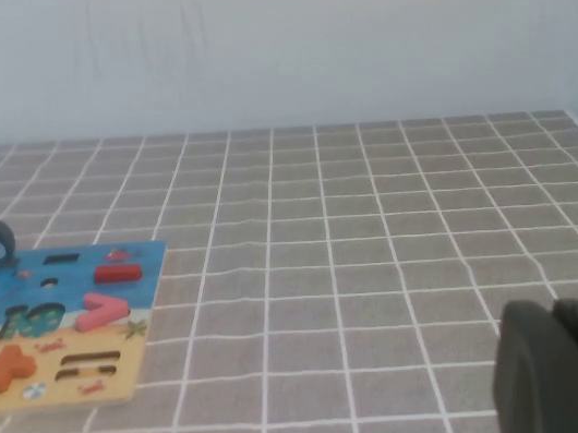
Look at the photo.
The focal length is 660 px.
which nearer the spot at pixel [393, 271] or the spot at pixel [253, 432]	spot at pixel [253, 432]
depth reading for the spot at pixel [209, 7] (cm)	67.7
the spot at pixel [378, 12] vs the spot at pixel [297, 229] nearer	spot at pixel [297, 229]
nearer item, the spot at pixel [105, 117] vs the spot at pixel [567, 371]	spot at pixel [567, 371]
